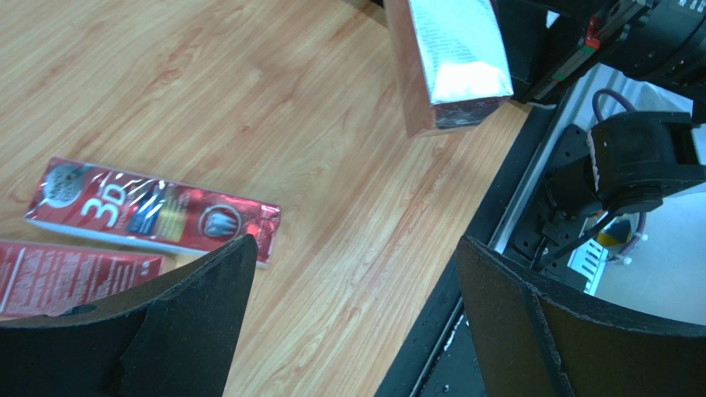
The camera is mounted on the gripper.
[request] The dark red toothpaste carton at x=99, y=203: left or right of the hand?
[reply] Relative to my fingers, the dark red toothpaste carton at x=99, y=203 is on my left.
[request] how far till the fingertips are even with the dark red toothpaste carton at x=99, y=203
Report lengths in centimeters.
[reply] For the fingertips to be even with the dark red toothpaste carton at x=99, y=203, the arm must advance 10.6 cm.
